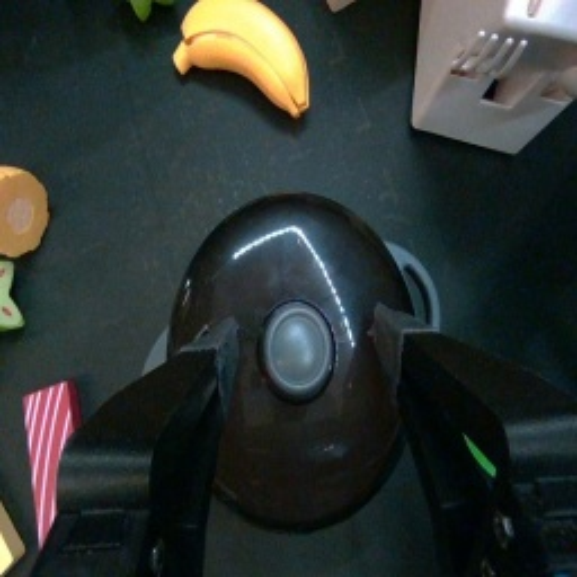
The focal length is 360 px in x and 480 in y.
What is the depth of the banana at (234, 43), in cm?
21.7
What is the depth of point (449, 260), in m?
0.224
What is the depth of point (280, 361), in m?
0.134
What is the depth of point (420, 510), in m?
0.200
